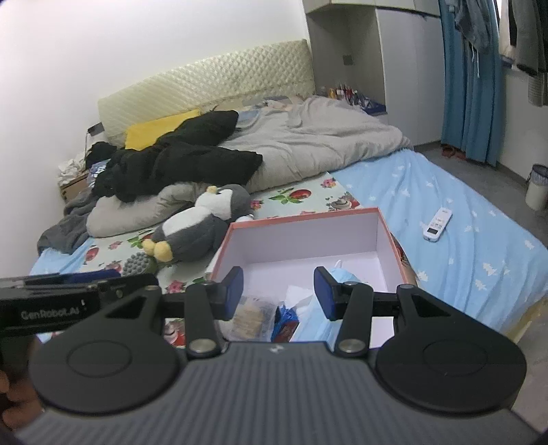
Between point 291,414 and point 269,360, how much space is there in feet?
0.058

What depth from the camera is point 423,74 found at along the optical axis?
1.630 metres

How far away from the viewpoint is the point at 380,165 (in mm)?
853

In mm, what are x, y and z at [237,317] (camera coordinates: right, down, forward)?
(-60, 155, 352)

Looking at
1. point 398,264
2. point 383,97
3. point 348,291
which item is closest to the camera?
point 348,291

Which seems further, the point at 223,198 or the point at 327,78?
the point at 327,78

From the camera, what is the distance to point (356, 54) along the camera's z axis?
1.803 m

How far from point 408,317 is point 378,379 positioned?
0.031 metres

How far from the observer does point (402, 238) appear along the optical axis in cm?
55.0

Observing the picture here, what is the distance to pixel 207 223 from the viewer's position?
0.610 m

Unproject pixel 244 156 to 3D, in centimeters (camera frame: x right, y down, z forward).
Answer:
(-10.2, -17.1, 76.3)

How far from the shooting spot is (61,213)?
1510 millimetres

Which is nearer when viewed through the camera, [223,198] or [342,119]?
[223,198]

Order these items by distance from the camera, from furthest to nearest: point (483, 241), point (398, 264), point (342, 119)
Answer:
point (342, 119)
point (483, 241)
point (398, 264)

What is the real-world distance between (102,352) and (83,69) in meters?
2.474

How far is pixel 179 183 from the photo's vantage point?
2.604 ft

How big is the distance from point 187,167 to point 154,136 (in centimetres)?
117.9

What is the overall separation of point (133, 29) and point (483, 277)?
2.510 m

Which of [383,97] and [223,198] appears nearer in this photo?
[223,198]

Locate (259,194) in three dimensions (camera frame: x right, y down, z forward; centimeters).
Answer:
(-6.1, -5.9, 83.6)

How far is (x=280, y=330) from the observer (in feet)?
1.208

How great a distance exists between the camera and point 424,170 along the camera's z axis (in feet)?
2.525

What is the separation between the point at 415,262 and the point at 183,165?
714 mm
